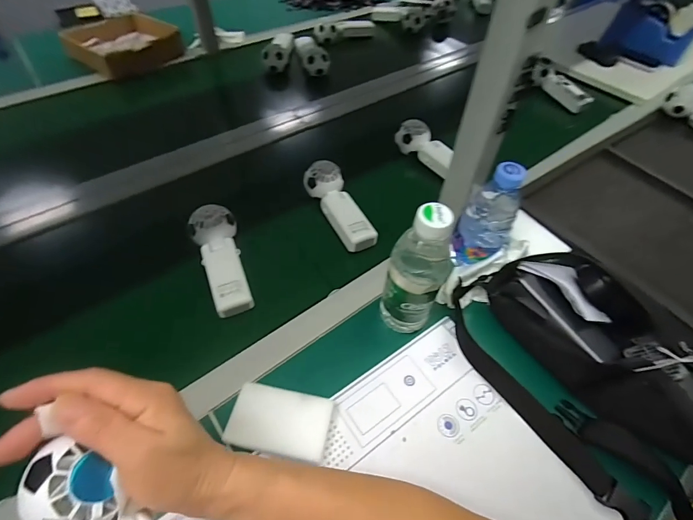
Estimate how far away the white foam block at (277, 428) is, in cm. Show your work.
Opposite edges: (231, 412), (328, 433)
Real span ~ 10.2 cm
Apparent span = sqrt((328 - 231)**2 + (433 - 412)**2) = 99 px
Focal length ~ 360 px
Distance = focal length * real span / apparent span = 360 * 10.2 / 99 = 37.1 cm
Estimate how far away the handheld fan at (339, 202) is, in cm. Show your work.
Opposite edges: (313, 162), (364, 249)
Real span ~ 15.6 cm
Apparent span = sqrt((364 - 313)**2 + (249 - 162)**2) = 101 px
Distance = focal length * real span / apparent span = 360 * 15.6 / 101 = 55.6 cm
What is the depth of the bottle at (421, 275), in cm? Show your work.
Opposite edges: (446, 206), (388, 327)
Real span ~ 14.6 cm
Apparent span = sqrt((446 - 388)**2 + (327 - 206)**2) = 134 px
Distance = focal length * real span / apparent span = 360 * 14.6 / 134 = 39.2 cm
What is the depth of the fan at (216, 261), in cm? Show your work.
Opposite edges: (204, 205), (242, 312)
Real span ~ 15.5 cm
Apparent span = sqrt((242 - 204)**2 + (312 - 205)**2) = 114 px
Distance = focal length * real span / apparent span = 360 * 15.5 / 114 = 48.9 cm
